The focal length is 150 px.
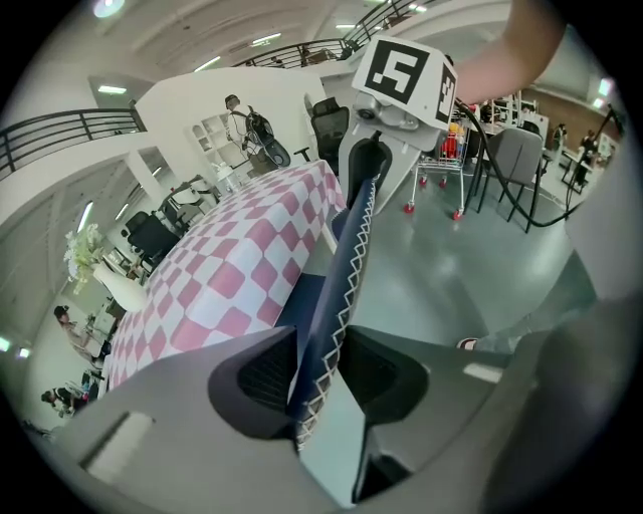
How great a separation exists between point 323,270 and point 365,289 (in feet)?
1.212

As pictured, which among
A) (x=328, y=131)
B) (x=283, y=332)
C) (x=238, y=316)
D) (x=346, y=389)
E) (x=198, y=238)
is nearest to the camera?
(x=283, y=332)

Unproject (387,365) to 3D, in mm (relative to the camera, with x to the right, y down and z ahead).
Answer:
(29, 47, 51)

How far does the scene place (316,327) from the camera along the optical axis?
8.8 cm

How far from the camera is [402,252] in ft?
3.374

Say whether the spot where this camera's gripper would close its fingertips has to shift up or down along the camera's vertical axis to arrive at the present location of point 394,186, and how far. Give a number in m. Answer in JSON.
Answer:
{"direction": "up", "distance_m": 0.129}

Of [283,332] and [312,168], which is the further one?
[312,168]

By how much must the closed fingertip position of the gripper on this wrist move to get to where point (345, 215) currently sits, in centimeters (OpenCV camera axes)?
(3.5, -11.3, 11.5)

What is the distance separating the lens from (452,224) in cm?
101.0

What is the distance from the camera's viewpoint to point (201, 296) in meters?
0.248

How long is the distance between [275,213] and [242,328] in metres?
0.309

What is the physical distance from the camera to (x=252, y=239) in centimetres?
33.7

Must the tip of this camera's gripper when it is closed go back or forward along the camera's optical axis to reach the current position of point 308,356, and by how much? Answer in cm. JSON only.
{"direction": "back", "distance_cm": 3.3}

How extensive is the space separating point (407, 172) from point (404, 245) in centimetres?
108.9

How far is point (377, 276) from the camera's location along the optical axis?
3.214ft

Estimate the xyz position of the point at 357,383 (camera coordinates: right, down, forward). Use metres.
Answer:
(0.023, 0.075, 0.069)

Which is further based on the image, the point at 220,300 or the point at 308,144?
the point at 308,144

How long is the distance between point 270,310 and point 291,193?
359mm

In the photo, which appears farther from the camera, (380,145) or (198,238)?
(198,238)

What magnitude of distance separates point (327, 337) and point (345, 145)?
21.2cm

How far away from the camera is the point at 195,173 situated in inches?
99.43

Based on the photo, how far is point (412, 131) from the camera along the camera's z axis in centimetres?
11.3

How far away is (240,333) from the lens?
31.7cm

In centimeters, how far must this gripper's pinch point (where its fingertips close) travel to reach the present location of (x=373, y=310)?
85.0

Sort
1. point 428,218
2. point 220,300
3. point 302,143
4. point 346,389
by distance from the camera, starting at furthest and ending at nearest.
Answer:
point 302,143 → point 428,218 → point 346,389 → point 220,300

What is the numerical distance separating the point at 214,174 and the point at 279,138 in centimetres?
150.0

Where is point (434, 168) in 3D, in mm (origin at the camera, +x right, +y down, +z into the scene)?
(1000, -731, 987)
